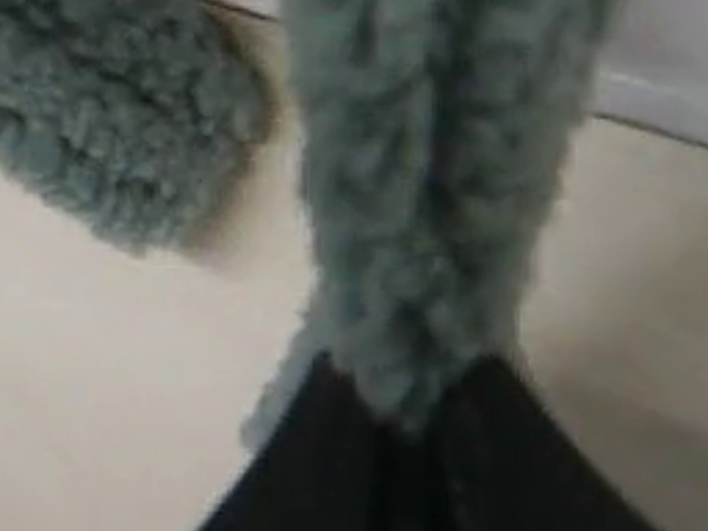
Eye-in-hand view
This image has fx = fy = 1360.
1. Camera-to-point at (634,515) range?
8.8 cm.
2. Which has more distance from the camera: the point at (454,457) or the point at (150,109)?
The point at (150,109).
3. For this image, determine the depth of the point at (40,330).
21.9 cm.
